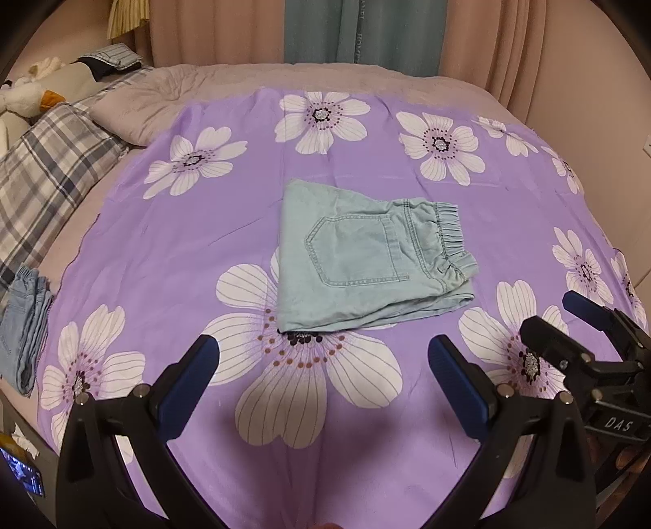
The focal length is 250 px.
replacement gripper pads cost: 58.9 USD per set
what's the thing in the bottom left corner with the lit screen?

It looks like a phone with its screen on.

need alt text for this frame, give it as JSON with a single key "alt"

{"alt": "Two black robot grippers reaching over a bed with a purple floral sheet and a folded pair of light blue denim pants"}

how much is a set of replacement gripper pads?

A set of replacement gripper pads costs 58.9 USD.

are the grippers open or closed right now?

Both grippers look open, with nothing held between their jaws.

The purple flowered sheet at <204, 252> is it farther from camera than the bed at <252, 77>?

No

